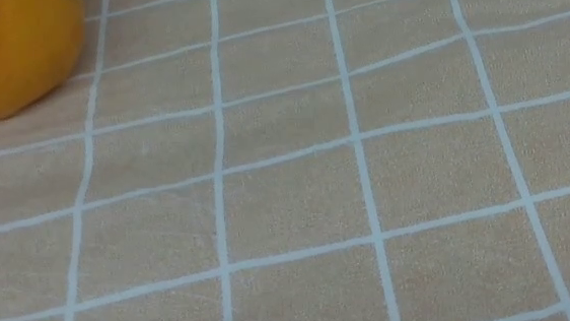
Query: Tell me: point (566, 131) or point (33, 83), which is nearer the camera?
a: point (33, 83) b: point (566, 131)
Result: b: point (566, 131)
Query: distance from camera to point (409, 69)?
a: 25.1 inches b: 6.9 inches c: 13.2 inches
Result: c: 13.2 inches
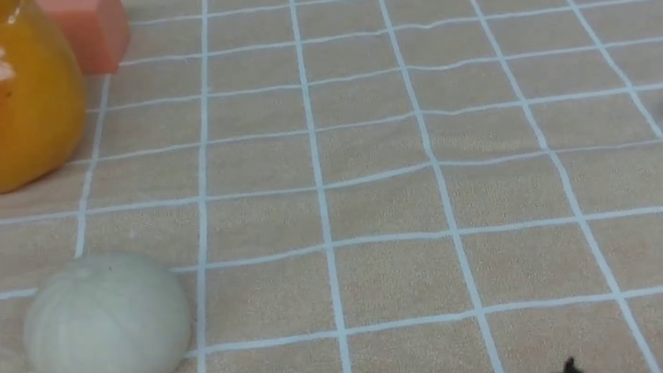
Query: distance from camera to point (257, 48)?
a: 31.7 inches b: 17.1 inches
Result: b: 17.1 inches
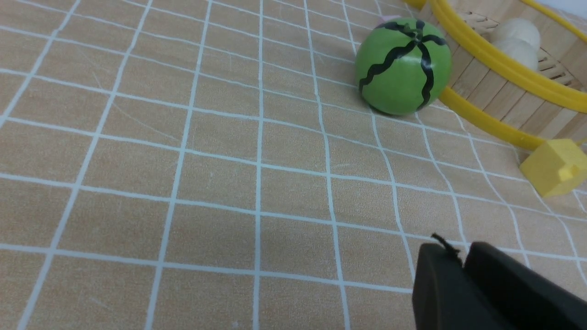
Query: distance from camera to point (400, 232)?
a: 3.0 inches b: 1.6 inches c: 5.7 inches d: 10.6 inches
Result: d: 10.6 inches
